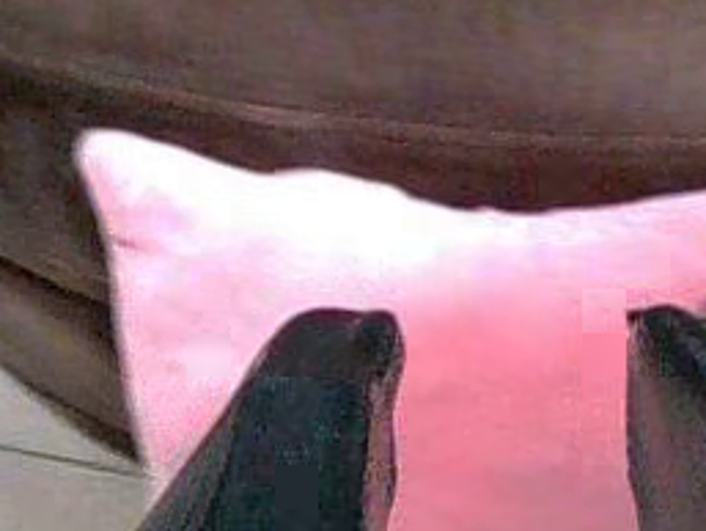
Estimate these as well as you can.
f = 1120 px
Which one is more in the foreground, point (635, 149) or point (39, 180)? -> point (635, 149)
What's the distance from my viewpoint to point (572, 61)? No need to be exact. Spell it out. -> three hundred eighty-seven millimetres
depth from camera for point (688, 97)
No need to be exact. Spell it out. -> three hundred eighty-six millimetres
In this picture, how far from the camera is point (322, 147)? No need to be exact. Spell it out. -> four hundred fifteen millimetres
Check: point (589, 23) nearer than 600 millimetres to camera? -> yes
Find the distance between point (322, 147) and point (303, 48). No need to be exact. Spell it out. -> thirty-seven millimetres
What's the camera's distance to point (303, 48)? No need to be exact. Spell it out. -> four hundred two millimetres
